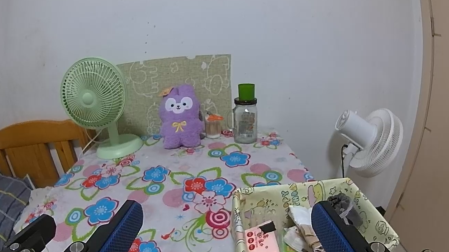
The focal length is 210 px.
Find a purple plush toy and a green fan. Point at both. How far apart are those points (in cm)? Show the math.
Purple plush toy: pixel (180, 116), depth ≈ 66.8 cm
Green fan: pixel (96, 106), depth ≈ 51.5 cm
Gap in the image plane ≈ 22.4 cm
Depth gap = 66.8 - 51.5 = 15.3 cm
Total distance = √(gap in the image plane² + depth gap²) = √(22.4² + 15.3²) = 27.1 cm
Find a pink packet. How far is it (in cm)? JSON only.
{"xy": [263, 251], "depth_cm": 24.1}
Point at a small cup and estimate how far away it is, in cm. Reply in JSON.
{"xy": [213, 127], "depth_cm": 73.6}
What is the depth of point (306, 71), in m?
0.766
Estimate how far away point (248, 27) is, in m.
0.683
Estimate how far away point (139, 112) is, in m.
0.767
